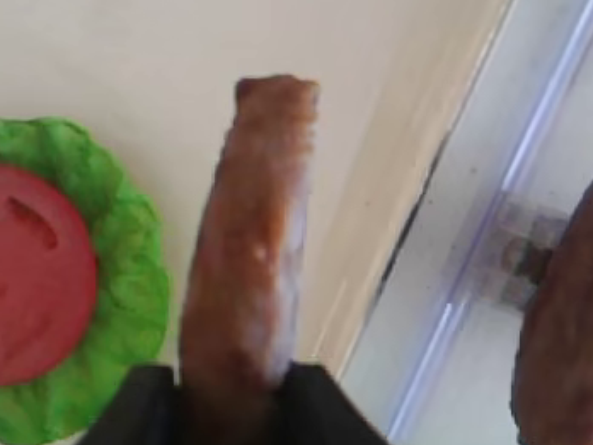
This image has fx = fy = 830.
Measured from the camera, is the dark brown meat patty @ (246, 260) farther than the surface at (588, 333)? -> No
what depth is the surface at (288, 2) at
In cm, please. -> 29.0
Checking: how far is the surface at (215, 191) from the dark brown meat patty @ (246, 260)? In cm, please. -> 1.3
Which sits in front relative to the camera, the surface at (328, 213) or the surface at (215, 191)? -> surface at (215, 191)
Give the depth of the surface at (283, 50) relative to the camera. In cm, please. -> 29.2
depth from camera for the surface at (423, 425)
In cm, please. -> 30.1
